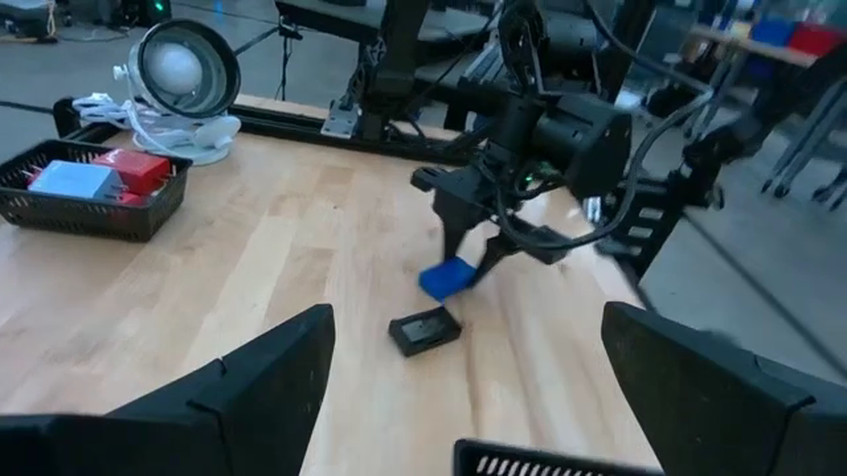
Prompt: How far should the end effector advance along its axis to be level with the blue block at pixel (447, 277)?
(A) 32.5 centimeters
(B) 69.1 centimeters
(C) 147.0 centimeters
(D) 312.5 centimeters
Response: A

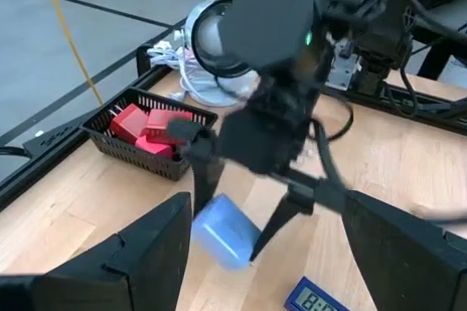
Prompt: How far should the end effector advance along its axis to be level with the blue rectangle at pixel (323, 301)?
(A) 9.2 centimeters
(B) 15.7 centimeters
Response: B

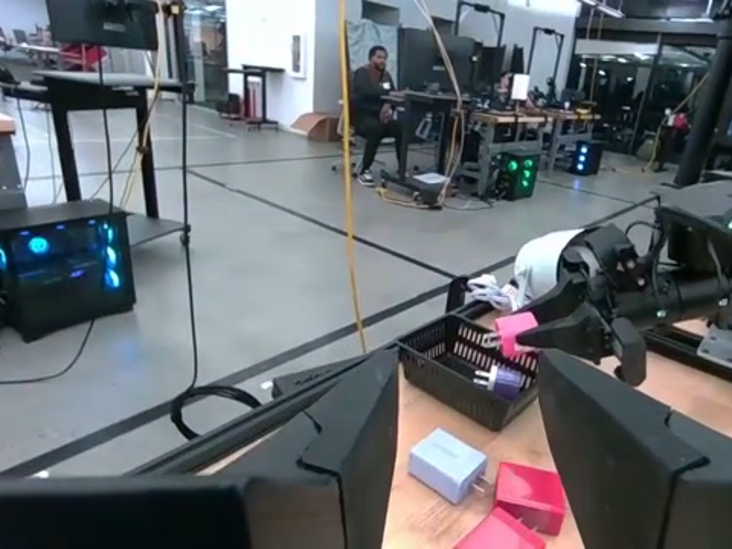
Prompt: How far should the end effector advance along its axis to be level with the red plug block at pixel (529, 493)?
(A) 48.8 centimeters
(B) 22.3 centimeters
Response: B

